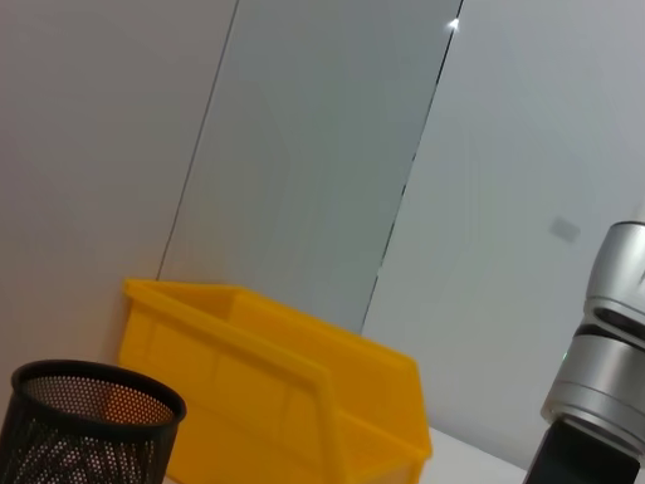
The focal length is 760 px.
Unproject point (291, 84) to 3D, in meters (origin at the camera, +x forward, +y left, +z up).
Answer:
(0.673, 0.028, 0.139)

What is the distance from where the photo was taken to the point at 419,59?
2.857ft

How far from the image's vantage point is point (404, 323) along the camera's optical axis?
0.932 m

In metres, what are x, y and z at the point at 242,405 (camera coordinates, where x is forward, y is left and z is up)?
(0.510, 0.053, -0.108)

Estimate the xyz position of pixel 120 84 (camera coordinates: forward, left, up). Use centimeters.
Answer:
(50.9, 13.4, 10.5)

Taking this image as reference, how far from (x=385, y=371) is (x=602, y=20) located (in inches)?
20.02

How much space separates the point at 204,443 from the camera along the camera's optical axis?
0.527m

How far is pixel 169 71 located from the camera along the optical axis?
1.781 ft

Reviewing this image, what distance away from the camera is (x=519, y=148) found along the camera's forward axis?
88.5 centimetres

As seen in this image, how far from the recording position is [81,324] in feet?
1.779

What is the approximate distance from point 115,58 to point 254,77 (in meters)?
0.151

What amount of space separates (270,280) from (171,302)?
0.205 meters

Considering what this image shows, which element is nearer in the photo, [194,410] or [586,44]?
[194,410]

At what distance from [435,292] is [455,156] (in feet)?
0.542

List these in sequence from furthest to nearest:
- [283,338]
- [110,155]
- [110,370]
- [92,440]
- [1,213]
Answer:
[283,338] > [110,155] > [1,213] > [110,370] > [92,440]

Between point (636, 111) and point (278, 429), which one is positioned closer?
point (278, 429)

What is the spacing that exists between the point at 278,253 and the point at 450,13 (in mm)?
386

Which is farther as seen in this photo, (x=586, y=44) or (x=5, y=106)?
(x=586, y=44)

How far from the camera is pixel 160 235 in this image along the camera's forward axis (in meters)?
0.585

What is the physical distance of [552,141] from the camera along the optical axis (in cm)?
86.9

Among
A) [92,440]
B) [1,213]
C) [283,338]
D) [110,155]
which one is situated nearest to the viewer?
[92,440]

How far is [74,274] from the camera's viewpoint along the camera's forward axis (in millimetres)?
524

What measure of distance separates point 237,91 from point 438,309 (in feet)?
1.376
